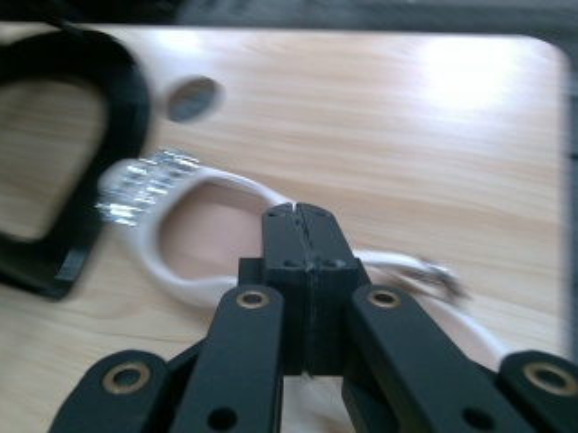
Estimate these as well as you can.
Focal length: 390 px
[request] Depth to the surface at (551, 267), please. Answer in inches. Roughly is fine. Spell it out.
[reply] Eight inches.
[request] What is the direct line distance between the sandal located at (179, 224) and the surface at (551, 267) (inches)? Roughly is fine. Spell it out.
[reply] Eight inches.
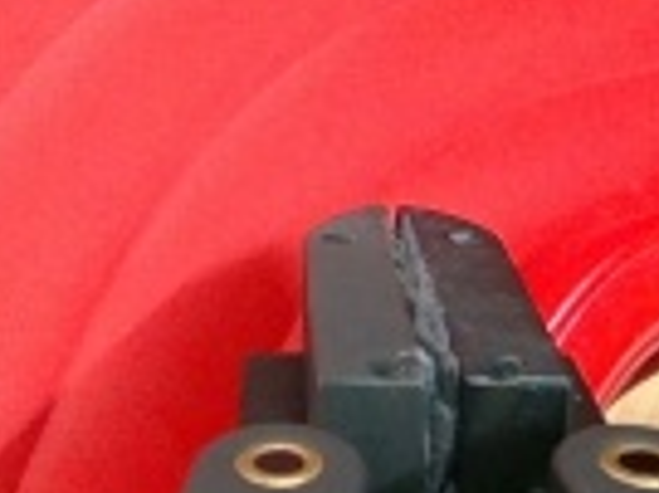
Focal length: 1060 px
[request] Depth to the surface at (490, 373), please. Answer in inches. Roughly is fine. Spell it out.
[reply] Three inches.
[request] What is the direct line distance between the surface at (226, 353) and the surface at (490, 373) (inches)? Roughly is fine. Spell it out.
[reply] Two inches.
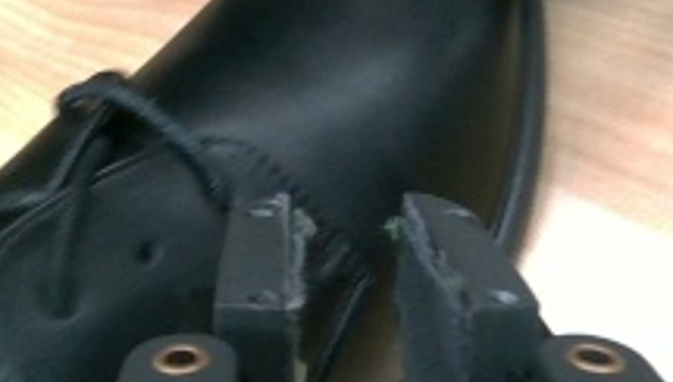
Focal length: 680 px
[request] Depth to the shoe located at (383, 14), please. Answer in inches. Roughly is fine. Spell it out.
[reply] Six inches.
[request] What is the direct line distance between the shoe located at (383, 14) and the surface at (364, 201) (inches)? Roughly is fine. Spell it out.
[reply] Two inches.
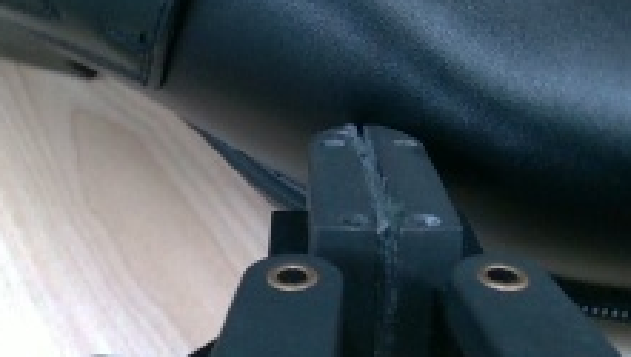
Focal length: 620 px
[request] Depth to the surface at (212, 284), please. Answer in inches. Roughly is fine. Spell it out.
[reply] Six inches.
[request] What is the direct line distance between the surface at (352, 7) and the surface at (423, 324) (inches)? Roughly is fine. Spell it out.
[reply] Two inches.
